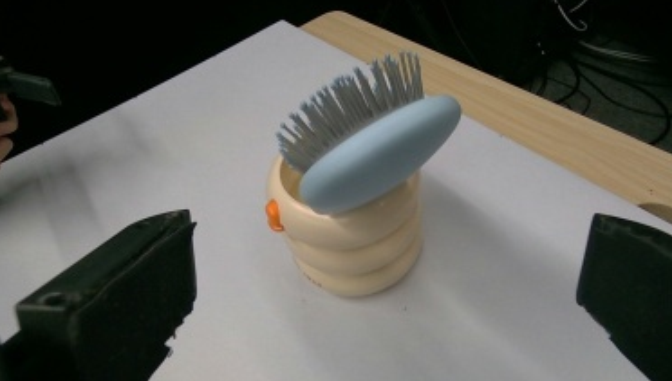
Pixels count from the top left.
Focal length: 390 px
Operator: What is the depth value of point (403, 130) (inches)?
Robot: 4.9 inches
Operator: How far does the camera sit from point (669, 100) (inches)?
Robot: 51.1 inches
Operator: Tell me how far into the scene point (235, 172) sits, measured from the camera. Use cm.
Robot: 41.2 centimetres
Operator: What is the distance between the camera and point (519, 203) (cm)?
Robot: 32.7 centimetres
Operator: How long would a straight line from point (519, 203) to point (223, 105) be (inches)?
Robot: 14.1 inches
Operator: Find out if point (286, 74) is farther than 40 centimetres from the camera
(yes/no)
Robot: yes
